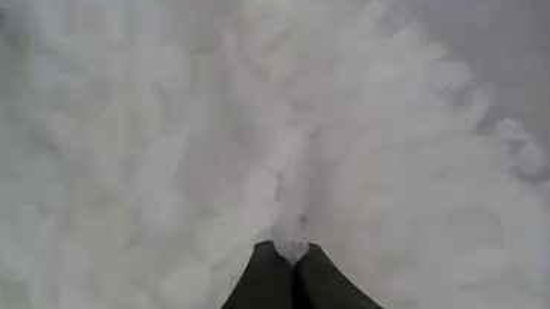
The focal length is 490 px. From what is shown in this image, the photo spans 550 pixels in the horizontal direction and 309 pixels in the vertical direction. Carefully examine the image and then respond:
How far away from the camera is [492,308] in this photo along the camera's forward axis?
150 mm

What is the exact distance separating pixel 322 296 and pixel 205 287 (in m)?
0.100

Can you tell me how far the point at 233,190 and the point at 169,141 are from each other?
35 mm

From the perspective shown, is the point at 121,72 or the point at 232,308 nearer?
the point at 232,308

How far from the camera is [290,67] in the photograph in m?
0.199

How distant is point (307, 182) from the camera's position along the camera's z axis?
178mm

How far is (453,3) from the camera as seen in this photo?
20.0 cm

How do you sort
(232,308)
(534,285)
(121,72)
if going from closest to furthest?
(232,308) < (534,285) < (121,72)

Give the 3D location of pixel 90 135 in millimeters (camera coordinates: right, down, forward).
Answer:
(-79, -8, 201)

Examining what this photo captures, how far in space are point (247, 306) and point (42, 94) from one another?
0.599ft

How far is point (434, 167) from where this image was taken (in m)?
0.172

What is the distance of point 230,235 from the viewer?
175 millimetres

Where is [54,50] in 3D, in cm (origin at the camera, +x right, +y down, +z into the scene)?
(-10.4, -4.9, 22.3)

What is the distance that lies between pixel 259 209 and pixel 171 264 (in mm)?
38

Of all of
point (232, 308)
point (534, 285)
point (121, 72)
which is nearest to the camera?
point (232, 308)

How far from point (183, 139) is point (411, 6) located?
0.106 meters

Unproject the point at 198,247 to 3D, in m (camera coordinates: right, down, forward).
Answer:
(-0.029, 0.034, 0.175)

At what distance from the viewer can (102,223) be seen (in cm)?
18.5

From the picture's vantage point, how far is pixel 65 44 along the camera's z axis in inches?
8.78

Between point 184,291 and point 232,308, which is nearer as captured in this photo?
point 232,308

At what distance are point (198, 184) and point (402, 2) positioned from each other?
0.111 meters

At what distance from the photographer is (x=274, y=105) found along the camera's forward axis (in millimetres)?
193
